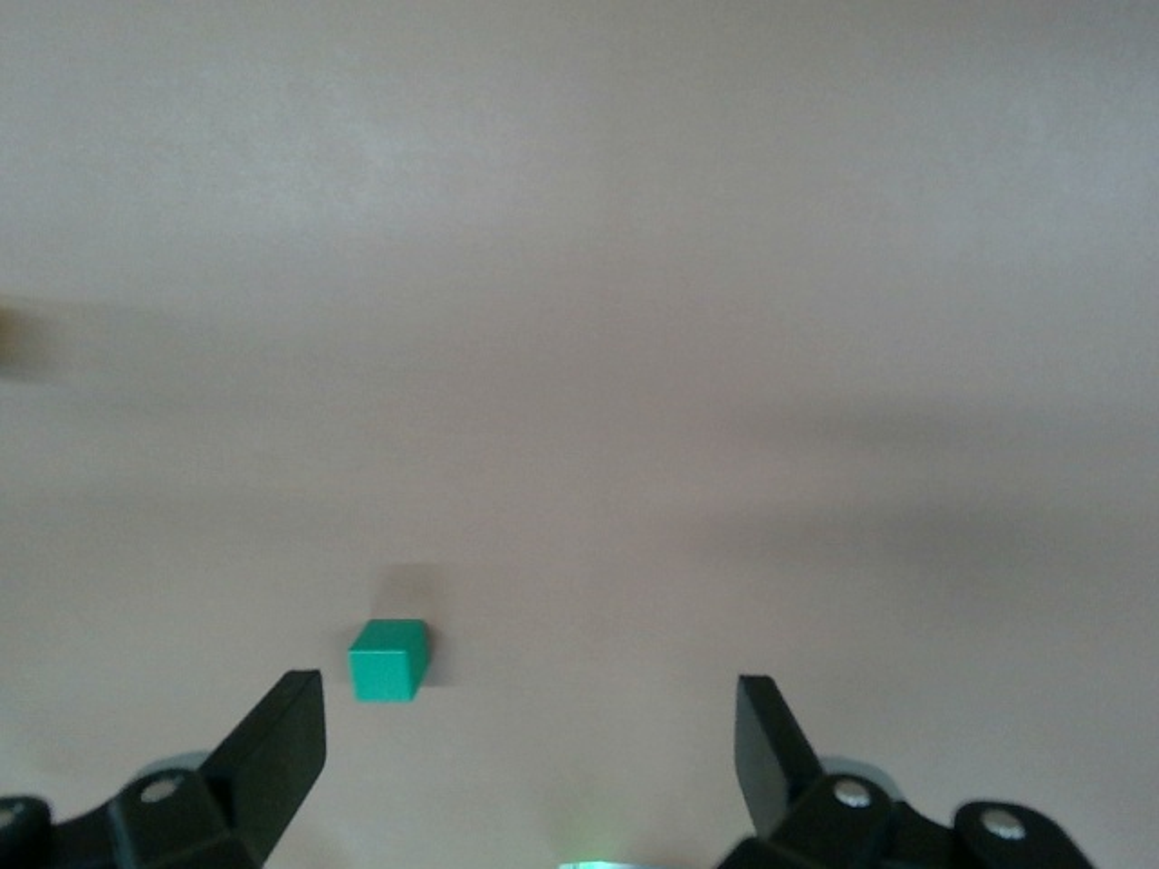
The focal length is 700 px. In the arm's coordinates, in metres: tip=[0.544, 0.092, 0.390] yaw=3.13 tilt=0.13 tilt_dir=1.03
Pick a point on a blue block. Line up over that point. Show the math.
Blue block: pixel (388, 652)
Where the gripper would land: (598, 398)
Gap right in the image ≈ -0.169 m
Gap up in the image ≈ -0.199 m
Image right, in the arm's axes = (cos(yaw), sin(yaw)) = (cos(3.13), sin(3.13)) = (-1.000, 0.012)
Image up, in the arm's axes = (-sin(yaw), cos(yaw)) = (-0.012, -1.000)
Move = gap right * image right + gap up * image up = -0.169 * (-1.000, 0.012) + (-0.199) * (-0.012, -1.000) = (0.171, 0.197) m
New position = tip + move = (0.544, 0.092) + (0.171, 0.197) = (0.715, 0.289) m
Distance to move = sqrt(0.171^2 + 0.197^2) = 0.261 m
Lined up before the move (within 0.02 m)? 0.261 >= 0.02, so no
